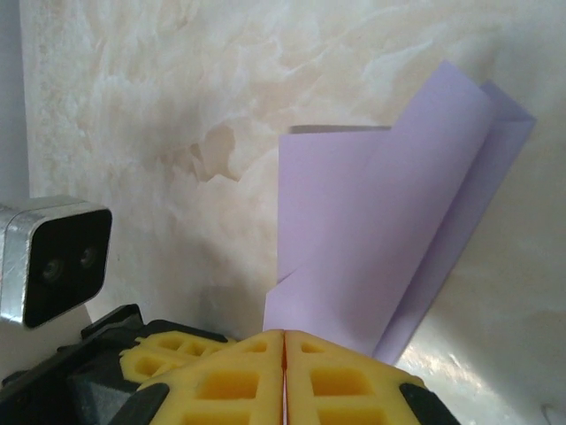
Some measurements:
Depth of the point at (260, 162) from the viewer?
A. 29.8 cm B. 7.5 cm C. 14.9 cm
C. 14.9 cm

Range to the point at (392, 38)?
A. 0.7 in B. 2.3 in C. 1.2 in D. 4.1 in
D. 4.1 in

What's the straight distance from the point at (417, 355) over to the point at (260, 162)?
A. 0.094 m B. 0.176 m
A. 0.094 m

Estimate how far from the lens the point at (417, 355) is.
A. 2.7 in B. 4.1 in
B. 4.1 in

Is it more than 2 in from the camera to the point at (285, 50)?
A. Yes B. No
A. Yes

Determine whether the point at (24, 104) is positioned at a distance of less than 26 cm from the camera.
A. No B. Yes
A. No

